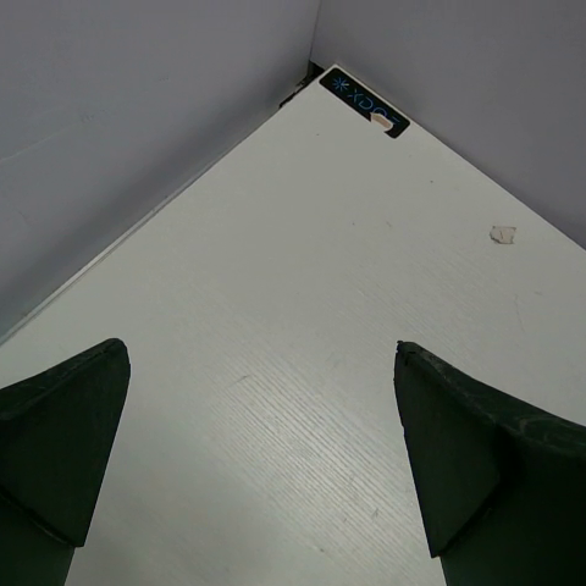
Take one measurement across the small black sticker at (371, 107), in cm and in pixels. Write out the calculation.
Physical size ≈ 11.2 cm
Edge pixels: (326, 73), (403, 131)
Apparent size = sqrt((403 - 326)^2 + (131 - 73)^2) = 96 px
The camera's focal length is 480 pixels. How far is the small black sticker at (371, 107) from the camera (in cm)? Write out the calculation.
Depth = focal length * physical size / apparent size = 480 * 11.2 / 96 = 56.0 cm
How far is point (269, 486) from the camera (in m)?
0.384
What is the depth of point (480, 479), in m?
0.085
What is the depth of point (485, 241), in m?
0.492
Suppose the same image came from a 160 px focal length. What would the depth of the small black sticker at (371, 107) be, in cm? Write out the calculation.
Depth = focal length * physical size / apparent size = 160 * 11.2 / 96 = 18.7 cm
